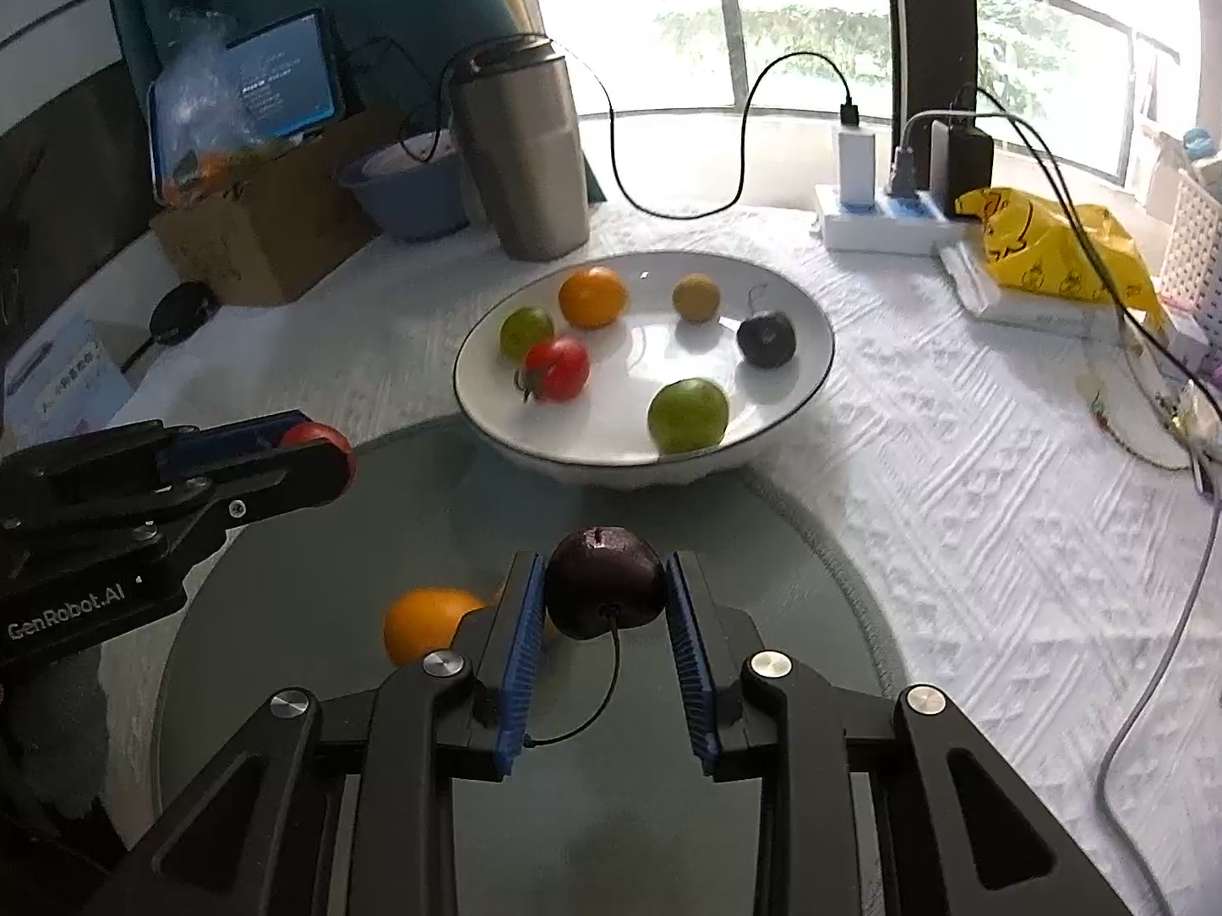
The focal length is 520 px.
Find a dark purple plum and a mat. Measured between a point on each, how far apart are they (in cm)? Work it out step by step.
Dark purple plum: pixel (605, 580), depth: about 11.3 cm
Mat: pixel (798, 579), depth: about 16.6 cm
Offset in the image plane: about 6.9 cm
Depth offset = 16.6 - 11.3 = 5.3 cm
Distance = sqrt(offset in the image plane^2 + depth offset^2) = sqrt(6.9^2 + 5.3^2) = 8.7 cm
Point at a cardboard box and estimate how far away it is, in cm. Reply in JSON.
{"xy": [265, 215], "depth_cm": 36.4}
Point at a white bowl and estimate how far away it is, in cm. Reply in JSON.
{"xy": [815, 351], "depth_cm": 21.5}
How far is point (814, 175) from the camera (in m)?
1.499
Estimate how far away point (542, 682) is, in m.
0.157
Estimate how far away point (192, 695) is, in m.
0.160
